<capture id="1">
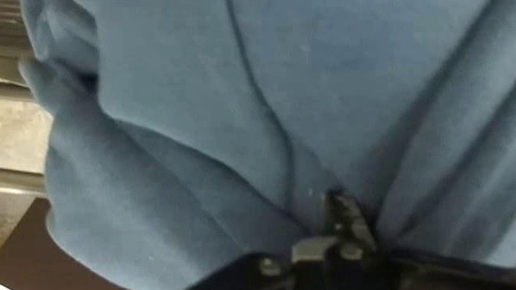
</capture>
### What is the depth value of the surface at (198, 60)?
around 16.6 cm

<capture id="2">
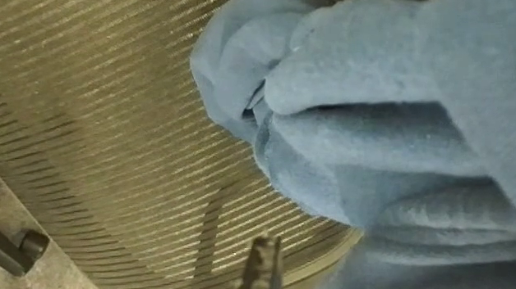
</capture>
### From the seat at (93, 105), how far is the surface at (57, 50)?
around 6.7 cm

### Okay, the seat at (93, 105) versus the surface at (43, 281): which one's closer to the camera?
the seat at (93, 105)

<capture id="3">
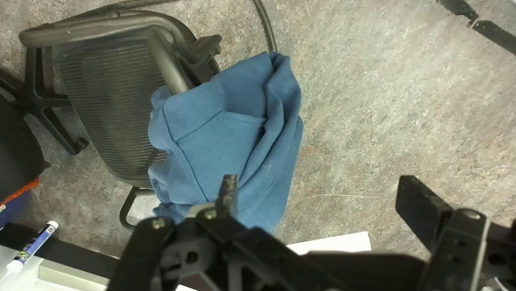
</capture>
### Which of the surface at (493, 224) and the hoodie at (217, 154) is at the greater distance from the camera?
the hoodie at (217, 154)

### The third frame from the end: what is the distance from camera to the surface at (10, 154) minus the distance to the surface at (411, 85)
around 141.2 cm

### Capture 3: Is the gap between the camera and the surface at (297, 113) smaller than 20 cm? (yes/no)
no

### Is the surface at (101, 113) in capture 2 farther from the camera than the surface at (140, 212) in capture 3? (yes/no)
no

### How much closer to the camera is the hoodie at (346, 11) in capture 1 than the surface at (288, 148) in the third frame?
23.3 cm

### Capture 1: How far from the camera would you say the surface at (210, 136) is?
around 17.1 cm

